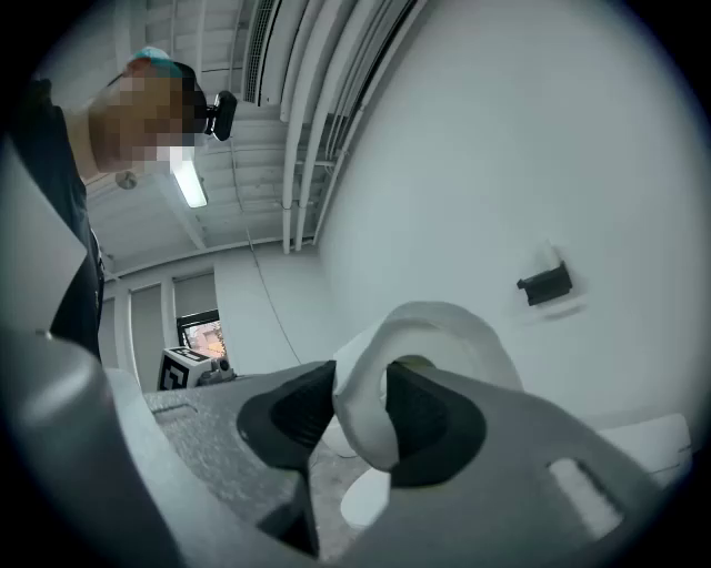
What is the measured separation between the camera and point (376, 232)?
1.275m

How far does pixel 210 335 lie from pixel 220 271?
1.179 m

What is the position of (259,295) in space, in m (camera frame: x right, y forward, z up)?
(-1.373, 2.166, -0.214)

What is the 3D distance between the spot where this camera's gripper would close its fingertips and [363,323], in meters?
1.687

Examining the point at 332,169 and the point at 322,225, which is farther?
the point at 322,225

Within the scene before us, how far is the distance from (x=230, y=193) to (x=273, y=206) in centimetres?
58.3

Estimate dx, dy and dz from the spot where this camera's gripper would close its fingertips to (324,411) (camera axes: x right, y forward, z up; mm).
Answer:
(-12, -22, -26)

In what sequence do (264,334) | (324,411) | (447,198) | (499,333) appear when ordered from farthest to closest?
(264,334) → (447,198) → (499,333) → (324,411)

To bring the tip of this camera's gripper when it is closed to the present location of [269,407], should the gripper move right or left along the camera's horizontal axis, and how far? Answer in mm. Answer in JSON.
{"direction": "left", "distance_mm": 25}

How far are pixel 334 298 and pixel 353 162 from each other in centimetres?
174.1

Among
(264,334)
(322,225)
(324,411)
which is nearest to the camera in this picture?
(324,411)

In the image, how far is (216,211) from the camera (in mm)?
1672

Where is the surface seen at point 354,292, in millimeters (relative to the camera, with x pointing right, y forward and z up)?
(-21, 1783, -127)

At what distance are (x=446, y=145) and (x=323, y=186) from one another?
61.69 inches

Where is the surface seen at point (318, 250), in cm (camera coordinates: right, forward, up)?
(-63.2, 268.0, 49.8)

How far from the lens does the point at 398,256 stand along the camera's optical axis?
110.9 centimetres

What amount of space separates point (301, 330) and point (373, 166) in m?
2.036

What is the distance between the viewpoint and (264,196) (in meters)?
1.840

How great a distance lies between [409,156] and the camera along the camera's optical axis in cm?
83.4

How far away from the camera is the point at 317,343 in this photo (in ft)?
6.999

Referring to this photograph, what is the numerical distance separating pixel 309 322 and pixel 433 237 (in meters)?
1.917

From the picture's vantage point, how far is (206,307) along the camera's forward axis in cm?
211.4

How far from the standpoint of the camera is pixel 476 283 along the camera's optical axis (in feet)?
2.221

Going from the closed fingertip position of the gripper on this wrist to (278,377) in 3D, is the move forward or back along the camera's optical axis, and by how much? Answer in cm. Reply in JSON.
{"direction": "back", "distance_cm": 3.2}

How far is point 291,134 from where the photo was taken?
100.9 cm

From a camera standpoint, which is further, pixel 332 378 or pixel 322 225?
pixel 322 225

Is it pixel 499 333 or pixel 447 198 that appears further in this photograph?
pixel 447 198
